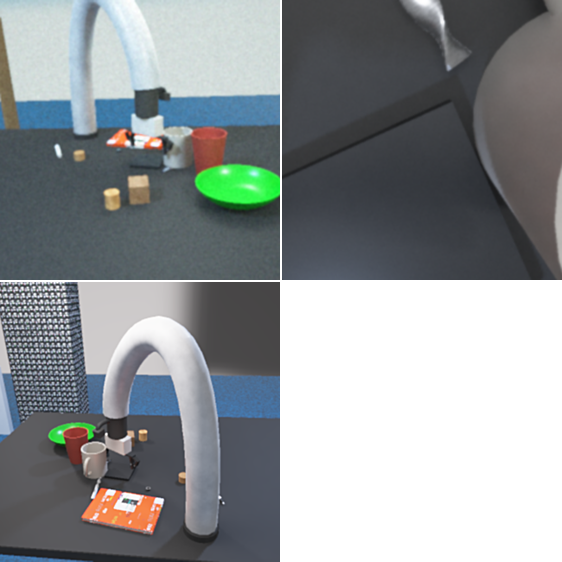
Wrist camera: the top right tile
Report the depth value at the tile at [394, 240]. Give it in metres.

0.167 m

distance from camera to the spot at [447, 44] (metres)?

0.151 m

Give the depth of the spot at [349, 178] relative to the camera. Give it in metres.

0.161 m

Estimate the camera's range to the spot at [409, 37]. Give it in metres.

0.161 m

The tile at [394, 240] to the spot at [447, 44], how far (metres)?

0.073 m

